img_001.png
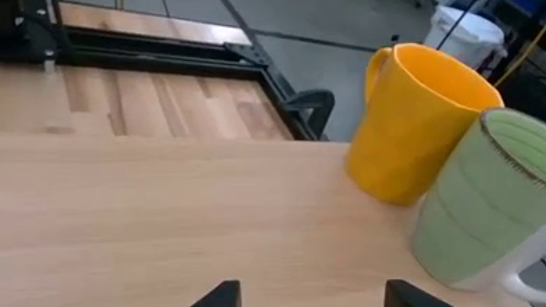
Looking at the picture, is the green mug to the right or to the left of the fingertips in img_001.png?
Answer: right
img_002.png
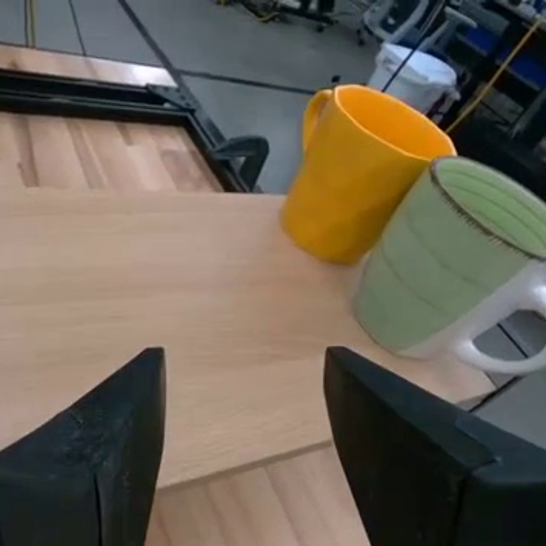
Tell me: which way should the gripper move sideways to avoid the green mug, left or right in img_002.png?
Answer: left
